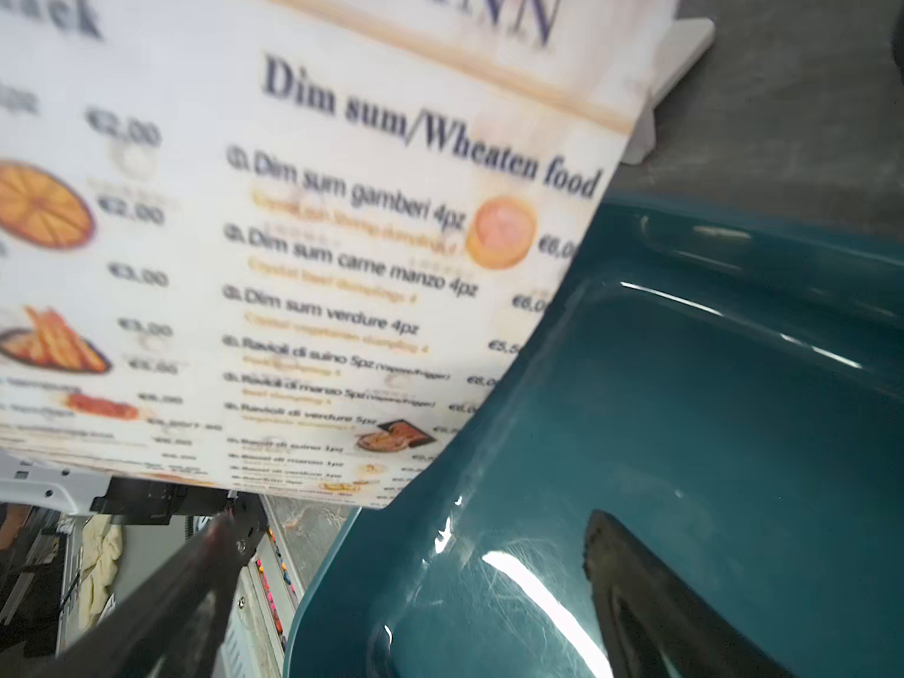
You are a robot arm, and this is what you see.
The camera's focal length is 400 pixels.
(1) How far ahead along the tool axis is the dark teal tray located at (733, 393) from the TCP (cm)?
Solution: around 10.2 cm
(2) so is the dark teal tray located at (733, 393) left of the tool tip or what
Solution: no
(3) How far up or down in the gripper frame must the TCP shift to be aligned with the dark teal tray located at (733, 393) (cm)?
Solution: 3.6 cm down
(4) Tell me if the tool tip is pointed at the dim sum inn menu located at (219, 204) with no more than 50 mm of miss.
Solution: no
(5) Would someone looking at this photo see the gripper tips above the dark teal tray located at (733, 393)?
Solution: no
